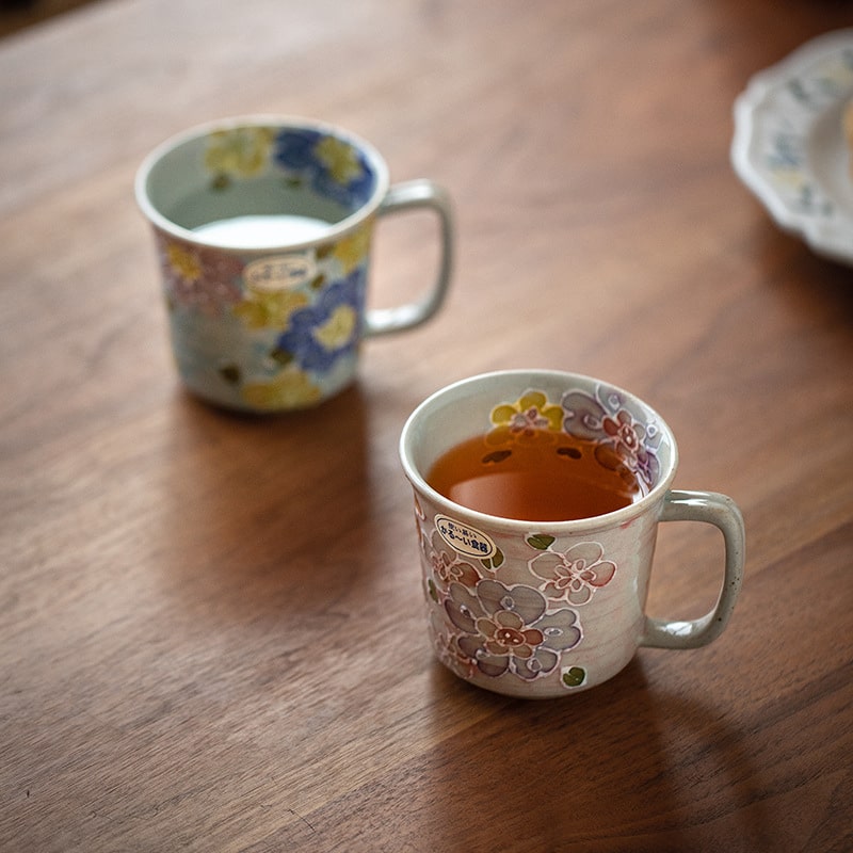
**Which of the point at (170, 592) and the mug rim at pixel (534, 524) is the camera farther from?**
The point at (170, 592) is farther.

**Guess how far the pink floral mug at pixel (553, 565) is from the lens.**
The depth is 0.570m.

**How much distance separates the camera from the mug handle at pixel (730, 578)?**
Approximately 0.596m.

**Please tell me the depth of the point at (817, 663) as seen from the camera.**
Close to 0.629m.

